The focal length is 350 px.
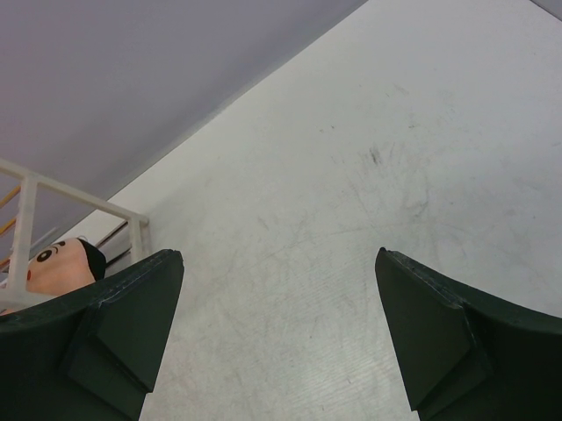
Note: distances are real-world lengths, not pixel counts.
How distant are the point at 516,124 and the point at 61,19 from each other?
56.2 centimetres

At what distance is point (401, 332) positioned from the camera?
12.0cm

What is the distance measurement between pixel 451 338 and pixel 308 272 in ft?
1.055

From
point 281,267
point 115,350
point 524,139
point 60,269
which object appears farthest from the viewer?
point 60,269

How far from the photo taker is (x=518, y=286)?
0.964ft

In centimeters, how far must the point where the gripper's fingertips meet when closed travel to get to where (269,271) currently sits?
28.9

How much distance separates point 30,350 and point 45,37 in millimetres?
547

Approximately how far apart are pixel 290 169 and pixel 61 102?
38.1cm

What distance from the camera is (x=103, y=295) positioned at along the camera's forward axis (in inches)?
3.67

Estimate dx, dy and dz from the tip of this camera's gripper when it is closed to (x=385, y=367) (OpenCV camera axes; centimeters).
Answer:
(10.3, 13.1, 17.6)

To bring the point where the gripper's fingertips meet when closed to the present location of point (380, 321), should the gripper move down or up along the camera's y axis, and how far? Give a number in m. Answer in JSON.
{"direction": "down", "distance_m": 0.093}

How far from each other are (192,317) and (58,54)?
415 millimetres

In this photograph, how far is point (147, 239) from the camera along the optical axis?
57.5 cm

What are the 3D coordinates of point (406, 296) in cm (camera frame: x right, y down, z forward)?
(4.3, 2.9, 11.5)

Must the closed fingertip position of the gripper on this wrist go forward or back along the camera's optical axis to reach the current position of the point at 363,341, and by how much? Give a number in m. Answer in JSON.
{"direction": "forward", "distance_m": 0.194}

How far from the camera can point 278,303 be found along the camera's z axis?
408 mm

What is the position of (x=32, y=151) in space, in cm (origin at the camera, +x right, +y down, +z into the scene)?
(-42.7, -10.0, 59.1)

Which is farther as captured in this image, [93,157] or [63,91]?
[93,157]

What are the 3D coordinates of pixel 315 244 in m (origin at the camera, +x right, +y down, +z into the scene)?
(0.043, 0.042, 0.412)

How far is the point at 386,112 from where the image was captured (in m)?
0.428

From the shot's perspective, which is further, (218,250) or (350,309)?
(218,250)

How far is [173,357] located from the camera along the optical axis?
46.0 centimetres

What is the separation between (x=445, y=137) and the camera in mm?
377

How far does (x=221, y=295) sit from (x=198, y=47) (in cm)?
37.8

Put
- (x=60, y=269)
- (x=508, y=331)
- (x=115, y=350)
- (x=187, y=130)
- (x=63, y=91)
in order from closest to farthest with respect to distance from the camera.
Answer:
(x=508, y=331), (x=115, y=350), (x=60, y=269), (x=63, y=91), (x=187, y=130)

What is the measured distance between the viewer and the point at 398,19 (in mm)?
473
